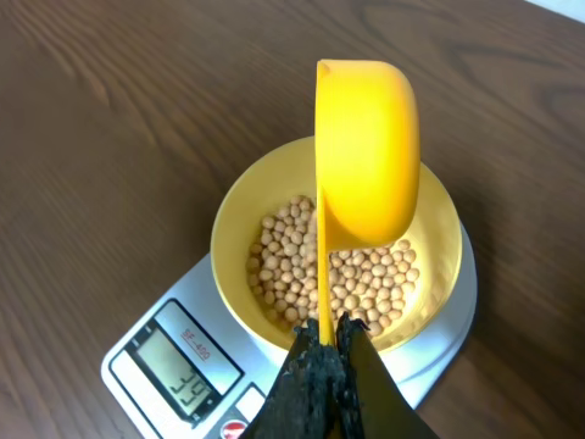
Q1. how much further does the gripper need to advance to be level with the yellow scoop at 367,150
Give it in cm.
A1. 3.2 cm

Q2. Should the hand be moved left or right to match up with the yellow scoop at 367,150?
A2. Right

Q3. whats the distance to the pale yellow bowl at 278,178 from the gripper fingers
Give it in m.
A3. 0.139 m

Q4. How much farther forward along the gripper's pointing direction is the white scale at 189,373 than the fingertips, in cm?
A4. 9.5 cm

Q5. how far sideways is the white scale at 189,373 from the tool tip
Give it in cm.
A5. Left by 7.5 cm

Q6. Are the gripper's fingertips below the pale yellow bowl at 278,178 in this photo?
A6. Yes

